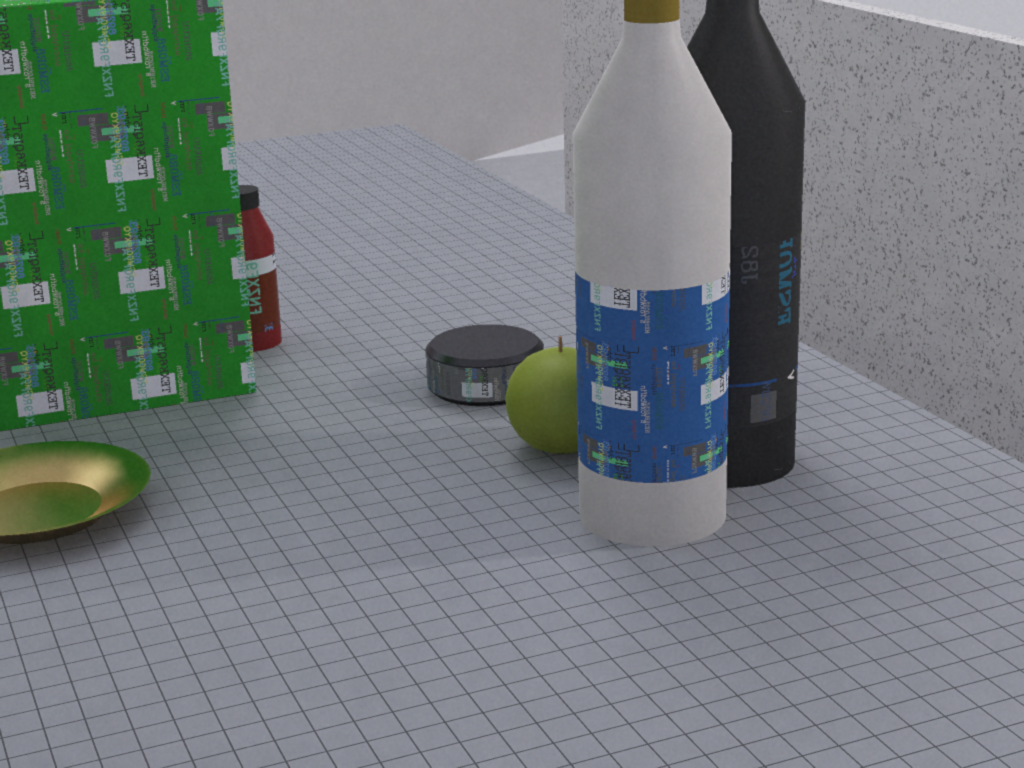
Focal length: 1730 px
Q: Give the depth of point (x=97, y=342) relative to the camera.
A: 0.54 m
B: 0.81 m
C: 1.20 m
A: C
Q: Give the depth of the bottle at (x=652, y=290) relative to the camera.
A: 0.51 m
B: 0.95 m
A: B
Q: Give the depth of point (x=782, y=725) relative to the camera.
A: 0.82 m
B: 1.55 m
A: A
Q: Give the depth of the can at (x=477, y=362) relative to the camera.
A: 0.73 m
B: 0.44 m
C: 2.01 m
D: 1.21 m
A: D
